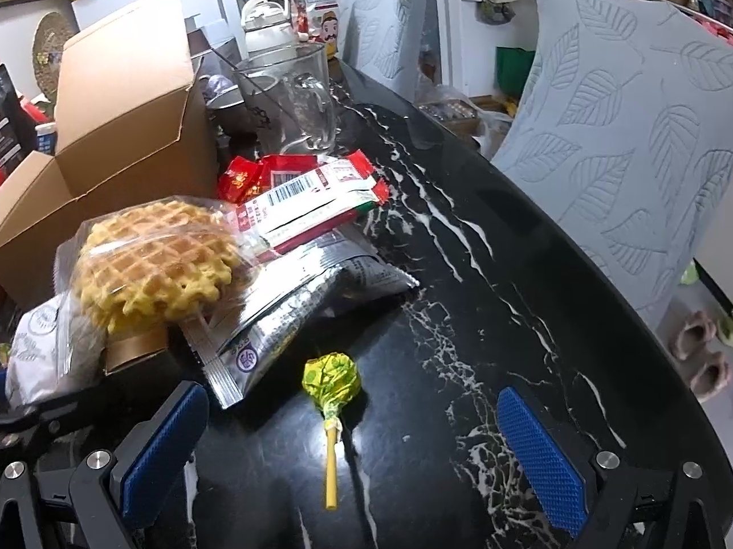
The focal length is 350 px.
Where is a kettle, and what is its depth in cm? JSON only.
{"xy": [267, 13], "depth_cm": 48.9}
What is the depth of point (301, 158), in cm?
22.0
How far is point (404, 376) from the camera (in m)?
0.17
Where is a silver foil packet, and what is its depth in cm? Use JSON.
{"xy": [336, 273], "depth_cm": 16.9}
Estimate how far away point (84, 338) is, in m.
0.14
